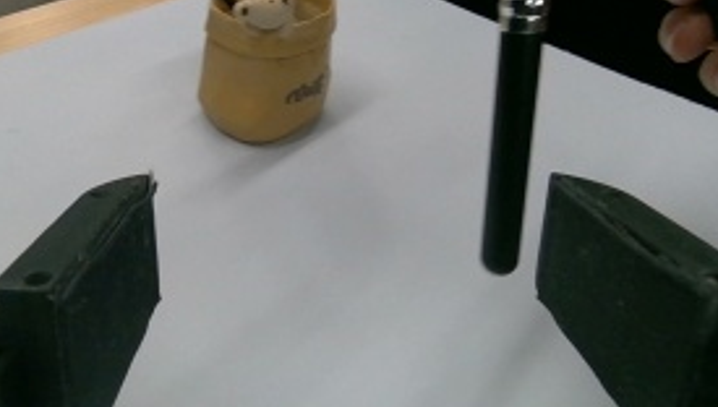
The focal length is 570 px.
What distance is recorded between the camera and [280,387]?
0.236 m

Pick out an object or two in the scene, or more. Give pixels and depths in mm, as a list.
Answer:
- brush handle [510, 139]: 168 mm

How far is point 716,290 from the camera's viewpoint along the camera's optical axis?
71 millimetres

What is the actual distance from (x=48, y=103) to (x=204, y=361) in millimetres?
218

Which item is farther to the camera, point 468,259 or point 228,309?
point 468,259

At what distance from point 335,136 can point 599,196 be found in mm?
278

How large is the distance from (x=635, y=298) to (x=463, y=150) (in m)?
0.292

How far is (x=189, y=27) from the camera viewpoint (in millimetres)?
438

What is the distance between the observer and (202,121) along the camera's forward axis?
35.5 centimetres

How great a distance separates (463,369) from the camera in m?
0.257

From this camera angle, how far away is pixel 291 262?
28.4 cm

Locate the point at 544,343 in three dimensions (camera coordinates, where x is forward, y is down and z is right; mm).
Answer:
(273, 63, 83)

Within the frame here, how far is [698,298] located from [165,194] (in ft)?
0.901

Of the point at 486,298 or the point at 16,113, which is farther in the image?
the point at 16,113

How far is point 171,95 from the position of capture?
0.370 metres

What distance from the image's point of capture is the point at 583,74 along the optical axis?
0.463 metres

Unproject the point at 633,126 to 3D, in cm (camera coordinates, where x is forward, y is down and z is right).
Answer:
(41.5, -5.4, 18.8)

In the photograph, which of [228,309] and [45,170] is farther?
[45,170]
